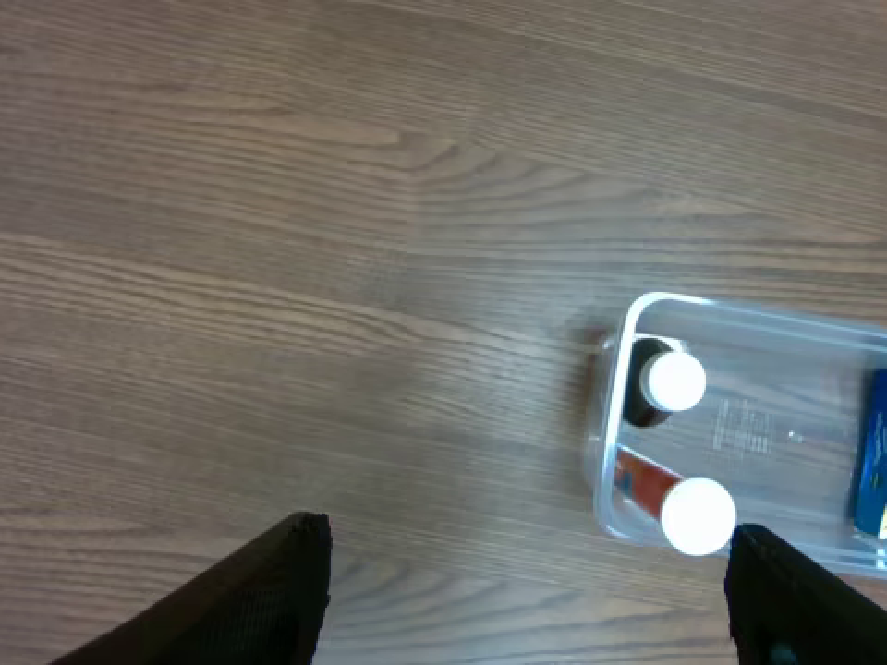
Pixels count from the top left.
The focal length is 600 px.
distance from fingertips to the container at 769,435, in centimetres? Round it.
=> 37 cm from the fingertips.
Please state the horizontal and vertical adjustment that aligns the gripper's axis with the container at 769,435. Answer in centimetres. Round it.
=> The gripper should go 17 cm right and 18 cm down.
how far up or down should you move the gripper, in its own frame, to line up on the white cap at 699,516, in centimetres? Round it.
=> Go 12 cm down.
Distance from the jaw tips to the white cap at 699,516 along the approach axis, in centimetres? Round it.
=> 13 cm along the approach axis.
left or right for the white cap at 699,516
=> From what I can see, right.
